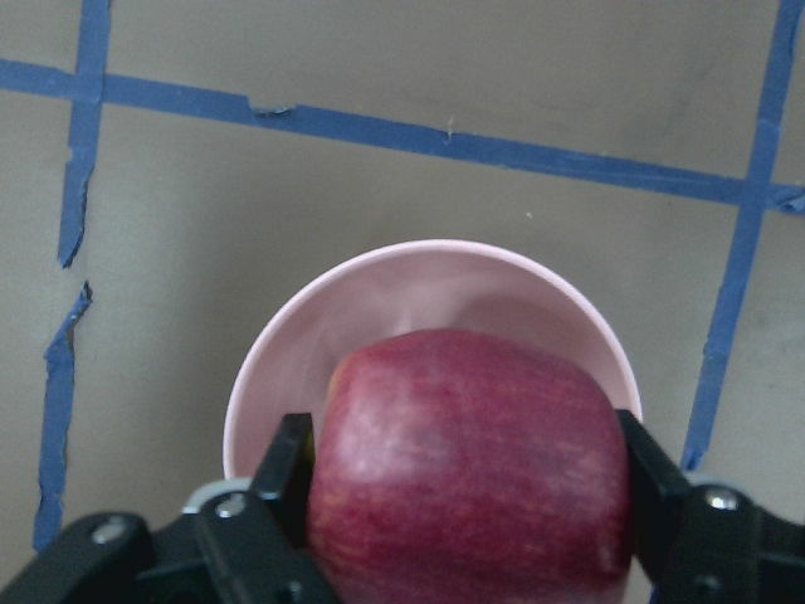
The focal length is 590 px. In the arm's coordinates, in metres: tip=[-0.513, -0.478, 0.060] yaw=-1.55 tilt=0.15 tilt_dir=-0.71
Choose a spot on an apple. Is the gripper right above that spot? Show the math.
Apple: pixel (471, 485)
Spot straight below the gripper: (455, 442)
Gap right in the picture ≈ -0.004 m
Gap up in the picture ≈ 0.009 m, ignoring height (the point only appears below the landing spot because of the viewpoint)
Picture right, in the arm's axes = (cos(yaw), sin(yaw)) = (cos(-1.55), sin(-1.55)) = (0.021, -1.000)
Picture up, in the arm's axes = (-sin(yaw), cos(yaw)) = (1.000, 0.021)
Move = gap right * picture right + gap up * picture up = -0.004 * (0.021, -1.000) + 0.009 * (1.000, 0.021) = (0.009, 0.004) m
New position = tip + move = (-0.513, -0.478) + (0.009, 0.004) = (-0.504, -0.474) m
Distance to move = sqrt(0.009^2 + 0.004^2) = 0.010 m
Lined up (within 0.02 m)? 0.010 < 0.02, so yes
